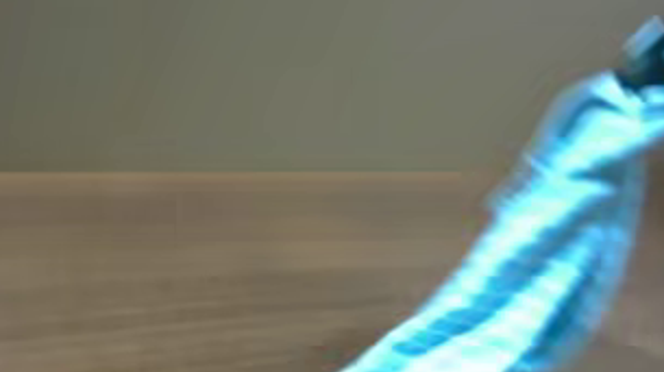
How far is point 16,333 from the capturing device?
38.1 cm

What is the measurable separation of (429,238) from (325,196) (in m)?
0.100

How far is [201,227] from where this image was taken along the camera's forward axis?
1.762ft

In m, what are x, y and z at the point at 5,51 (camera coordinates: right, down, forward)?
(-0.254, -0.105, 0.534)

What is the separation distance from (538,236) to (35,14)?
0.423 meters

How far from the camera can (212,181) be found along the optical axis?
0.618m

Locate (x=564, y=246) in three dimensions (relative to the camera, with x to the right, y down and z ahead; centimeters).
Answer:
(8.9, 2.4, 28.4)

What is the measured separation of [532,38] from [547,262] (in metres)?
0.461

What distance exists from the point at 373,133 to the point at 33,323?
15.20 inches

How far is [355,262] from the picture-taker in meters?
0.527

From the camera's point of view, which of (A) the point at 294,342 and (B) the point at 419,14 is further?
(B) the point at 419,14

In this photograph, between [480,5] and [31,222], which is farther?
[480,5]

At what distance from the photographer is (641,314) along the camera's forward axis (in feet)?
1.743

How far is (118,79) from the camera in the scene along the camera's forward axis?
576mm

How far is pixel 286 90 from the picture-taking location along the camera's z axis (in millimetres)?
634

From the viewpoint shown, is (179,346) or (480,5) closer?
(179,346)

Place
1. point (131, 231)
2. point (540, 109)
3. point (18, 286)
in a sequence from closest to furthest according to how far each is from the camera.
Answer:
point (18, 286)
point (131, 231)
point (540, 109)

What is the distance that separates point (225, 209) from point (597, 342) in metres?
0.290

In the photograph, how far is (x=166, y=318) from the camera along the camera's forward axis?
42.1cm

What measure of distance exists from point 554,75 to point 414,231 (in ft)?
0.817

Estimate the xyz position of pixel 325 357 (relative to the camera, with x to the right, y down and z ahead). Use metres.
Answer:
(-0.005, 0.102, 0.415)

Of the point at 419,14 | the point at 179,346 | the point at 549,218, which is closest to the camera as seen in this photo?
the point at 549,218

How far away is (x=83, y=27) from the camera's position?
0.548 m
